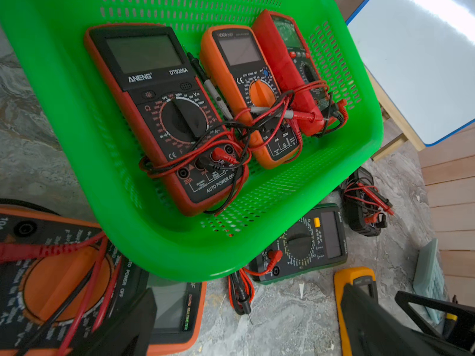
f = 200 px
(1) To protect a centred gripper from the whiteboard at <449, 62>, on which side should a bumper pad go, left or right?
Solution: right
(2) Between the whiteboard at <449, 62> and the image centre, which has the larger pixel x-coordinate, the object or the centre?
Solution: the object
